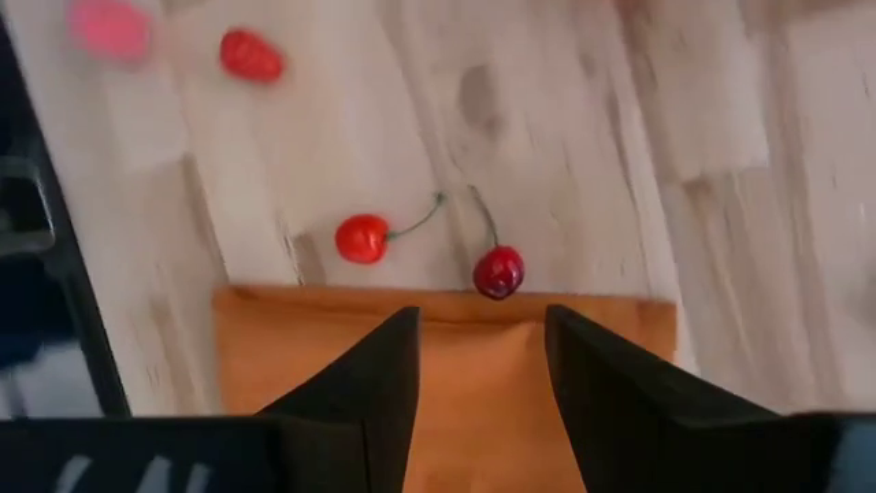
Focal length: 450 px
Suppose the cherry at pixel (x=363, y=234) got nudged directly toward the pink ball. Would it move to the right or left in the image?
left
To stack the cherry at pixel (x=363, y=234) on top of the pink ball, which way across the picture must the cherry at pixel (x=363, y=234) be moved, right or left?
left
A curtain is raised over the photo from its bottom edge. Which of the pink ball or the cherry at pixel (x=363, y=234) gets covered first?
the cherry
